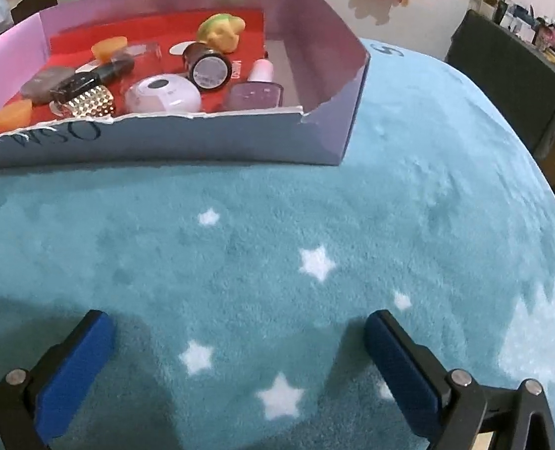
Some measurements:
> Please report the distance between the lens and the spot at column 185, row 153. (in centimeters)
14.9
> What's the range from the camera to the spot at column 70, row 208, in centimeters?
13.1
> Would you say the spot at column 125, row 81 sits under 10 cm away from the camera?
no
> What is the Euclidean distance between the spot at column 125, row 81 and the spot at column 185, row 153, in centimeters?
12.7
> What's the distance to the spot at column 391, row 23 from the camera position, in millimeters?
1029
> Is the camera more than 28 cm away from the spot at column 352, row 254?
no
